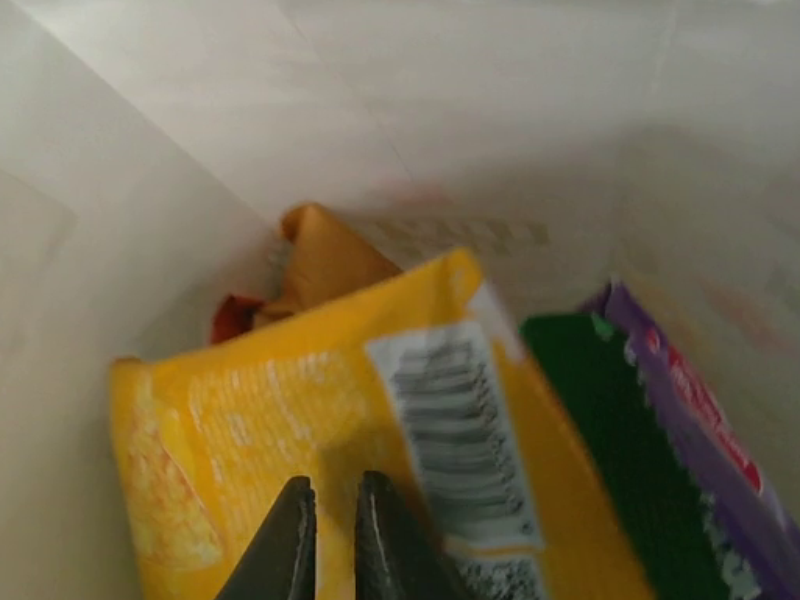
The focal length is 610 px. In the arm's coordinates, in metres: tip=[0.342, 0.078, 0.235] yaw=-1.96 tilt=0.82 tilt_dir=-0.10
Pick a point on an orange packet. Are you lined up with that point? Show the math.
Orange packet: at (326, 261)
Where the gripper would land if lowered vertically: (473, 495)
Error right in the picture ~ -0.028 m
Error up in the picture ~ 0.073 m
Picture right, in the arm's axes = (cos(yaw), sin(yaw)) = (cos(-1.96), sin(-1.96)) = (-0.379, -0.925)
Picture up, in the arm's axes = (-sin(yaw), cos(yaw)) = (0.925, -0.379)
Move = error right * picture right + error up * picture up = -0.028 * (-0.379, -0.925) + 0.073 * (0.925, -0.379) = (0.078, -0.002) m
New position = tip + move = (0.342, 0.078) + (0.078, -0.002) = (0.420, 0.076) m
Length of the move = sqrt(0.078**2 + (-0.002)**2) = 0.078 m
Lined up (within 0.02 m)? 0.078 >= 0.02, so no
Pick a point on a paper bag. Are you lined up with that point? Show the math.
Paper bag: at (53, 300)
Where the gripper would land if lowered vertically: (473, 495)
Error right in the picture ~ -0.081 m
Error up in the picture ~ 0.048 m
Picture right, in the arm's axes = (cos(yaw), sin(yaw)) = (cos(-1.96), sin(-1.96)) = (-0.379, -0.925)
Picture up, in the arm's axes = (-sin(yaw), cos(yaw)) = (0.925, -0.379)
Move = error right * picture right + error up * picture up = -0.081 * (-0.379, -0.925) + 0.048 * (0.925, -0.379) = (0.075, 0.057) m
New position = tip + move = (0.342, 0.078) + (0.075, 0.057) = (0.417, 0.135) m
Length of the move = sqrt(0.075**2 + 0.057**2) = 0.094 m
Lined up (within 0.02 m)? 0.094 >= 0.02, so no
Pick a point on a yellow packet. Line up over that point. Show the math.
Yellow packet: at (287, 440)
Where the gripper would land if lowered vertically: (473, 495)
Error right in the picture ~ -0.017 m
Error up in the picture ~ 0.012 m
Picture right, in the arm's axes = (cos(yaw), sin(yaw)) = (cos(-1.96), sin(-1.96)) = (-0.379, -0.925)
Picture up, in the arm's axes = (-sin(yaw), cos(yaw)) = (0.925, -0.379)
Move = error right * picture right + error up * picture up = -0.017 * (-0.379, -0.925) + 0.012 * (0.925, -0.379) = (0.018, 0.011) m
New position = tip + move = (0.342, 0.078) + (0.018, 0.011) = (0.360, 0.089) m
Length of the move = sqrt(0.018**2 + 0.011**2) = 0.021 m
Lined up before moving (within 0.02 m)? 0.021 >= 0.02, so no
